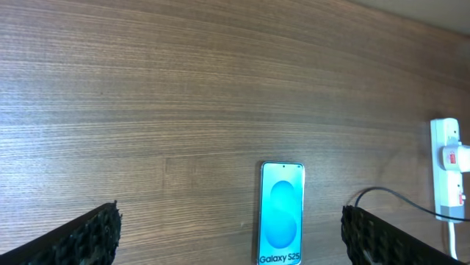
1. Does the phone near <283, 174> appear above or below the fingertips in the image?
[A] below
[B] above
[B] above
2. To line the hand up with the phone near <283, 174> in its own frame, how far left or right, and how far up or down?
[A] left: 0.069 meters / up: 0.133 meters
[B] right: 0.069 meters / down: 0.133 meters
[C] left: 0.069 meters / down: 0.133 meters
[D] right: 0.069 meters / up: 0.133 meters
[B] right: 0.069 meters / down: 0.133 meters
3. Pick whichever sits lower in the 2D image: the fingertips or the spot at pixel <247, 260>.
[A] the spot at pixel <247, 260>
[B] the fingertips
[A] the spot at pixel <247, 260>
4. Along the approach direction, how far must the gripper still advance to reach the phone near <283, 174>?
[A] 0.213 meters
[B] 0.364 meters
[A] 0.213 meters
